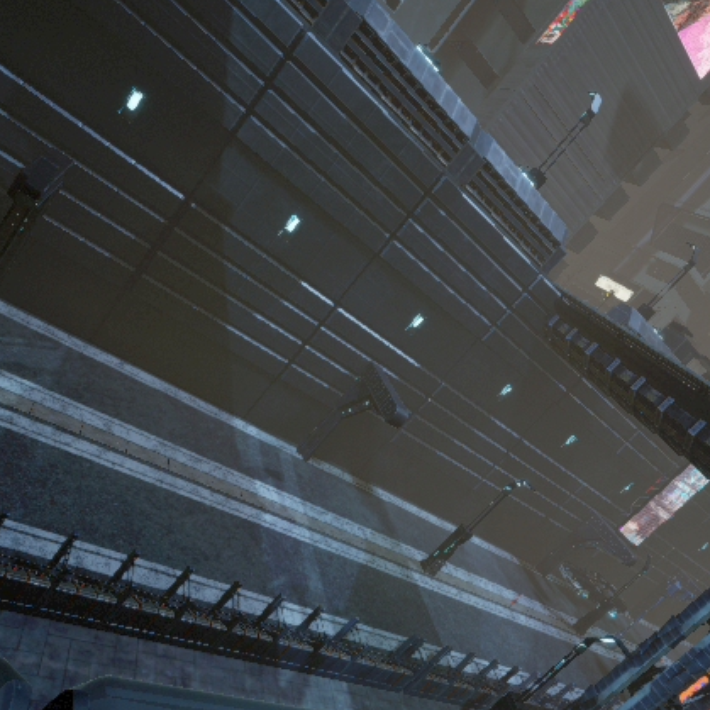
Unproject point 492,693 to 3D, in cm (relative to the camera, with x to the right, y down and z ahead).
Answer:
(432, 1066, 1587)

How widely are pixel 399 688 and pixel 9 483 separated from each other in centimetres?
1099

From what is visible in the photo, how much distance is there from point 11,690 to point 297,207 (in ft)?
53.1

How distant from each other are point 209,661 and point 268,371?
11122mm

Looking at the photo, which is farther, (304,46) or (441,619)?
(441,619)

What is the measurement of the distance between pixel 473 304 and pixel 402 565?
1074cm

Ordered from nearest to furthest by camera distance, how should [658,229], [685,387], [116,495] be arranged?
[116,495] → [685,387] → [658,229]

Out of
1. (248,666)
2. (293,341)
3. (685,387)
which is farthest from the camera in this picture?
(293,341)

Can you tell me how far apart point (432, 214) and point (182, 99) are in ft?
28.1

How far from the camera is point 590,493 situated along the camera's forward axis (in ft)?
95.7

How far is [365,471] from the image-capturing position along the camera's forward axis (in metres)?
24.6

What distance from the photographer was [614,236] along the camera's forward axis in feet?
188

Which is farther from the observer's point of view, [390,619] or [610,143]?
[610,143]

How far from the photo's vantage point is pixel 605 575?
33839 millimetres

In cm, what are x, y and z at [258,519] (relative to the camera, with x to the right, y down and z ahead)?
(-296, 521, 1693)

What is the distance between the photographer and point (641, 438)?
28.0 meters

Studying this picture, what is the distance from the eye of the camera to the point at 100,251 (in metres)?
17.7

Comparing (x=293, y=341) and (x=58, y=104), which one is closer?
(x=58, y=104)

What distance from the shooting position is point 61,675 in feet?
31.0

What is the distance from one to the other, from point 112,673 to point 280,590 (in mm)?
5433

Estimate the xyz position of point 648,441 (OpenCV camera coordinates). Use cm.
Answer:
(1622, 482, 2831)

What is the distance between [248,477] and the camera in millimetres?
18573

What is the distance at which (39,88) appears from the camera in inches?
630
